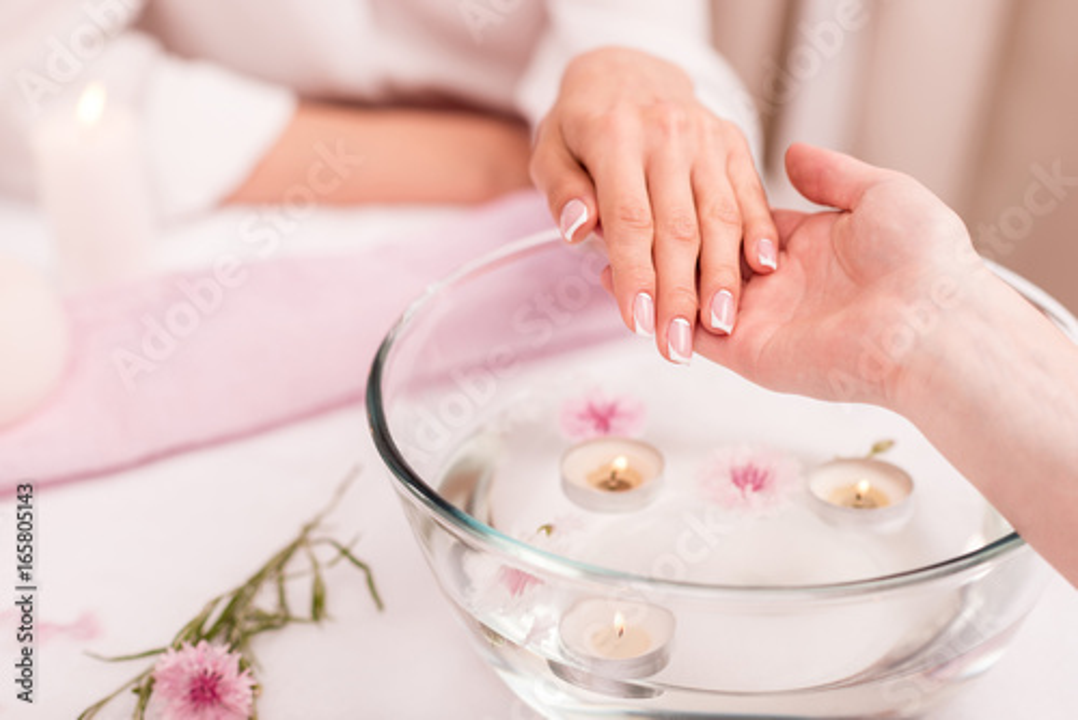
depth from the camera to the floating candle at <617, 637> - 61 centimetres
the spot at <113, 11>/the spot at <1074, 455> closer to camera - The spot at <1074, 455>
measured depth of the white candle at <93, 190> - 92 centimetres
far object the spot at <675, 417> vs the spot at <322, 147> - The spot at <322, 147>
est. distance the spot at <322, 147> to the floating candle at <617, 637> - 48 centimetres
